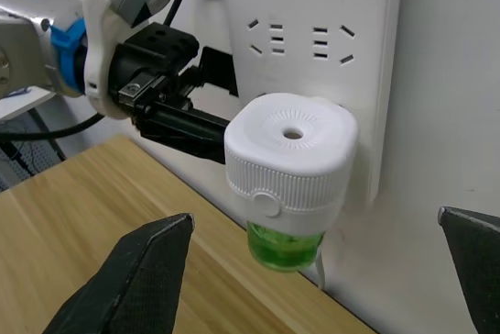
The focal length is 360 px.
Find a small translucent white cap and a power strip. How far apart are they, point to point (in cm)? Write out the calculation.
Small translucent white cap: at (290, 144), depth ≈ 15.0 cm
Power strip: at (312, 27), depth ≈ 16.6 cm
Gap across the image ≈ 5.8 cm
Depth gap = 16.6 - 15.0 = 1.6 cm
Total distance = sqrt(gap across the image^2 + depth gap^2) = sqrt(5.8^2 + 1.6^2) = 6.0 cm
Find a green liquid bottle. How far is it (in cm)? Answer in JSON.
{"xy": [278, 250], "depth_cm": 18.1}
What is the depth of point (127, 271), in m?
0.067
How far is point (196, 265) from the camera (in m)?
0.447
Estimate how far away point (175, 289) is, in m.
0.088
